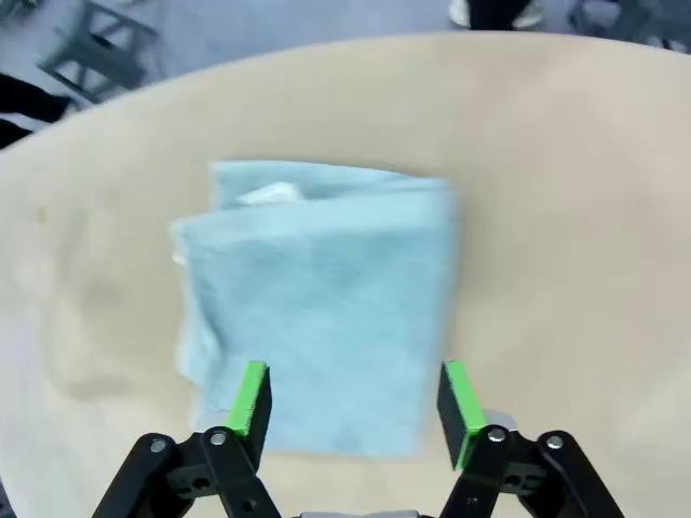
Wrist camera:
how far away is the spot at pixel (165,118) from the camera in this shot -> Somewhere near 291 mm.
how far away is the spot at pixel (652,477) from the camera in this shot -> Somewhere near 211 mm.
how far away is the spot at pixel (206,289) from the camera in this shot -> Somewhere near 281 mm.
how far away is the spot at pixel (311,308) from the camera in this shot -> Somewhere near 263 mm.
how far away is the spot at pixel (442,191) from the camera in this shot -> Somewhere near 242 mm.
how far away is the spot at pixel (435,161) from the camera in this shot -> Somewhere near 244 mm.
depth from camera for the spot at pixel (27,346) -> The camera is 350 mm from the spot at pixel (27,346).
